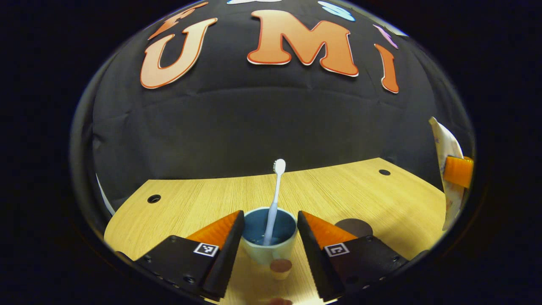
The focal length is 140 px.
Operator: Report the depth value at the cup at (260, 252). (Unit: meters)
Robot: It's roughly 0.125m from the lens.
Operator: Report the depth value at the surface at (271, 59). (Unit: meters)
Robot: It's roughly 0.297m from the lens.
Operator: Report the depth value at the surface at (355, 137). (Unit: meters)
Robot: It's roughly 0.472m from the lens.
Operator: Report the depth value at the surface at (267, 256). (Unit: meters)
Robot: It's roughly 0.127m from the lens.
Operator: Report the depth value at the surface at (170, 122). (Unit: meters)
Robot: It's roughly 0.335m from the lens.
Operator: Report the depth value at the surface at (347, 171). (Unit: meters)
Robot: It's roughly 0.443m from the lens.
